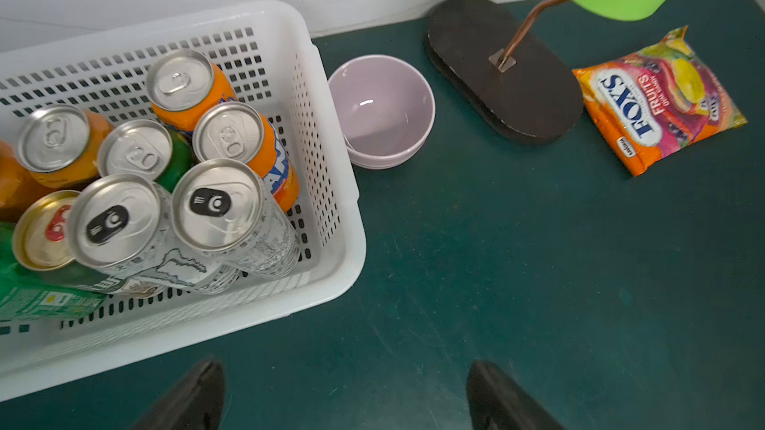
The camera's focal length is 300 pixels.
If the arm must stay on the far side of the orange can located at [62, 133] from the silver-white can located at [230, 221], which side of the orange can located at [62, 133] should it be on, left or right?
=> Left
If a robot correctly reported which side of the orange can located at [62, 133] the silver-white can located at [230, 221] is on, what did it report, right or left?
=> Right
